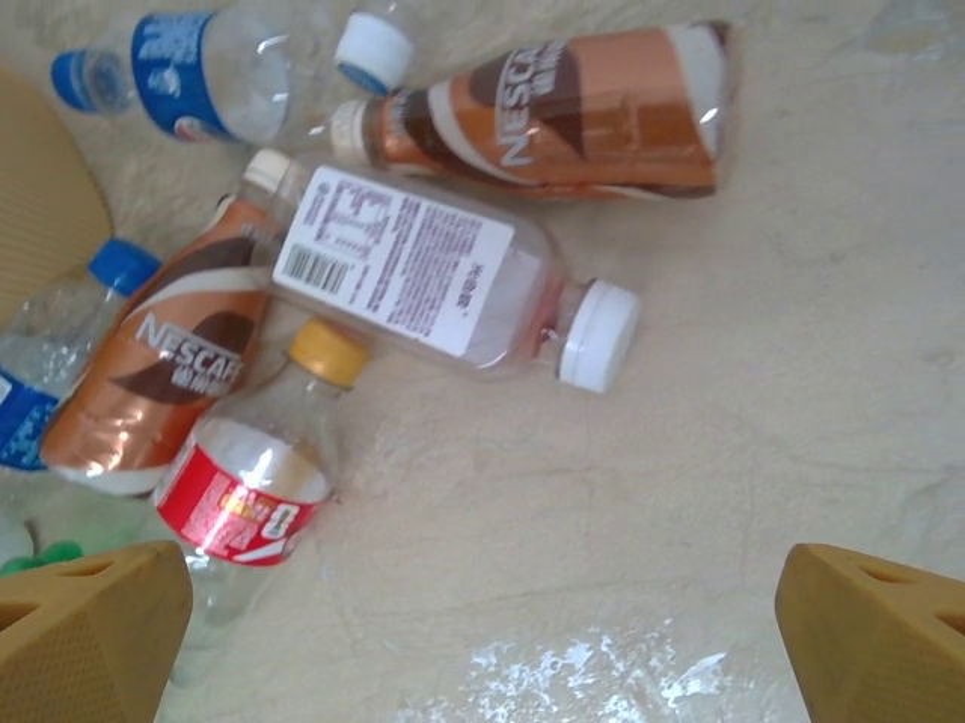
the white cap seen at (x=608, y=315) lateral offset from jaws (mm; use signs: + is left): -42
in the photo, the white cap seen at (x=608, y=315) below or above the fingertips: above
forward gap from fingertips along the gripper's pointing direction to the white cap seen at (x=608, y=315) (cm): 12.1
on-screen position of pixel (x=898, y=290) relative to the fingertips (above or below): above
